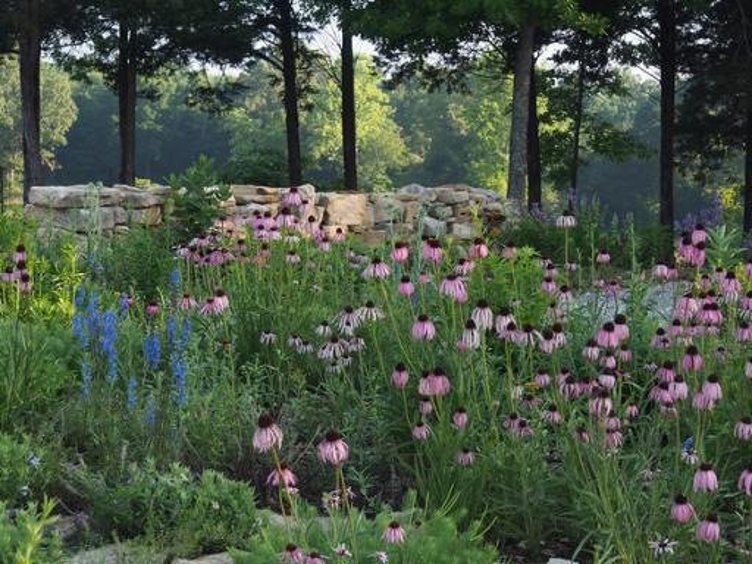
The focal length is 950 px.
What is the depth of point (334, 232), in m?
12.172
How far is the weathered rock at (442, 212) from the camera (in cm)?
1360.2
